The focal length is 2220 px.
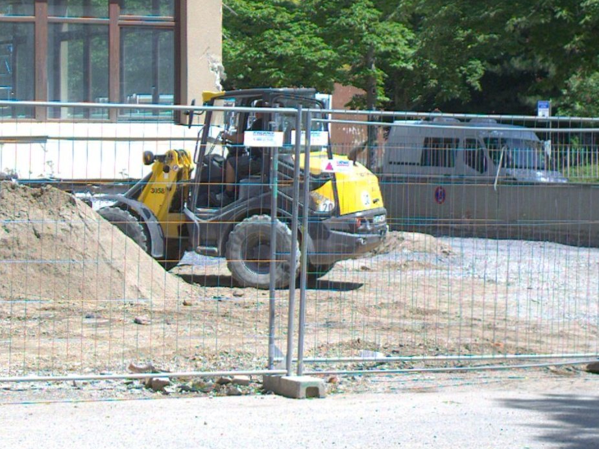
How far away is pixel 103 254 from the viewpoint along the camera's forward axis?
2489 cm

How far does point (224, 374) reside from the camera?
1706 cm

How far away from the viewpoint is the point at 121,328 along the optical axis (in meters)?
20.7

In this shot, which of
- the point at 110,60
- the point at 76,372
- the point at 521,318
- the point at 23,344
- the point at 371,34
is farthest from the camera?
the point at 371,34

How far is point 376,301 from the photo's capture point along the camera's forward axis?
2547 cm

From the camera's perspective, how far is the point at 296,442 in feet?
43.1

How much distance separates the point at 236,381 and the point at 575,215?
28.6 metres

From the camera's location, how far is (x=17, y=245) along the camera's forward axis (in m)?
24.9

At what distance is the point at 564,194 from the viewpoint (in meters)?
44.2

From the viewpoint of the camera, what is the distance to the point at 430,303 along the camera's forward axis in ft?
84.1

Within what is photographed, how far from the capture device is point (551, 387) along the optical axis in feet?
54.1

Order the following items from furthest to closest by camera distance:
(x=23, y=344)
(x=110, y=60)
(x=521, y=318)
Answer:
(x=110, y=60)
(x=521, y=318)
(x=23, y=344)

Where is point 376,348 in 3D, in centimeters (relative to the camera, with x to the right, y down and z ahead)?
(65, 104, 1883)

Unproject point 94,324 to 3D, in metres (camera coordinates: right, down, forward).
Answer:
(-1.93, 0.94, 20.90)

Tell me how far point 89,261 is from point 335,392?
9.80m

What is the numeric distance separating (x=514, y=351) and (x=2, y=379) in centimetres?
527

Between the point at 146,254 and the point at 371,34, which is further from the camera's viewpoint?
the point at 371,34

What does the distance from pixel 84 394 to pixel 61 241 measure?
31.6 feet

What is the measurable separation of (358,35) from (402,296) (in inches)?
1236

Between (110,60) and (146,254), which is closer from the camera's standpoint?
(146,254)

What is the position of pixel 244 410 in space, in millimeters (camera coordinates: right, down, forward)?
(-365, 1217, 14660)

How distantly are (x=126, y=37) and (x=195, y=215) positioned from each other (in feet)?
29.6

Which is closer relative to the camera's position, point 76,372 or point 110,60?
point 76,372
